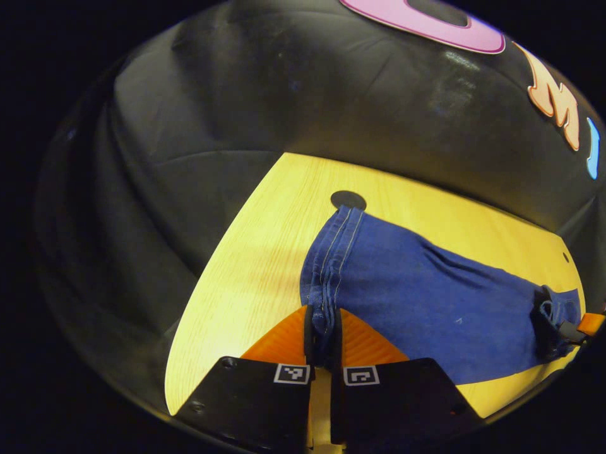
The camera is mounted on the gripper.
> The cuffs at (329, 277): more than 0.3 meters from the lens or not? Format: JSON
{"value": false}
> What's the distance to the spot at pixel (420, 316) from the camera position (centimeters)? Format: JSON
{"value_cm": 14.4}
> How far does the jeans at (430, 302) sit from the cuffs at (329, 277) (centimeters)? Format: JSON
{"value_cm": 10.6}
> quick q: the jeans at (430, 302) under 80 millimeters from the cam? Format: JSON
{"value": false}
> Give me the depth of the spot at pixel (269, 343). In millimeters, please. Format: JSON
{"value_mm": 88}
